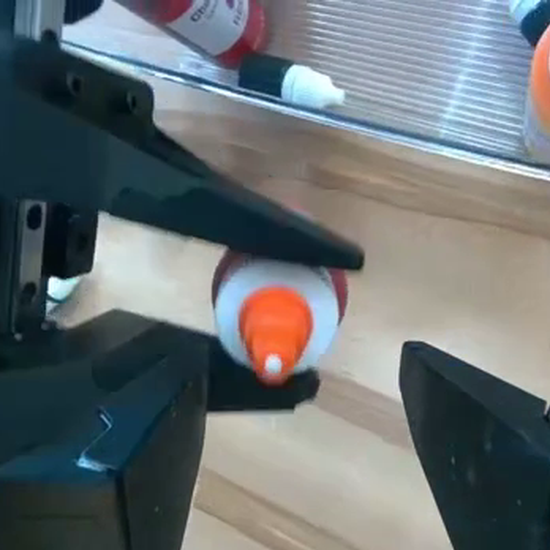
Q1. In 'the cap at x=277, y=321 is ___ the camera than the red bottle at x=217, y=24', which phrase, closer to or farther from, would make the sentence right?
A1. closer to

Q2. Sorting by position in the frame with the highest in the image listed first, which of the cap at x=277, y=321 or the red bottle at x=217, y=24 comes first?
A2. the red bottle

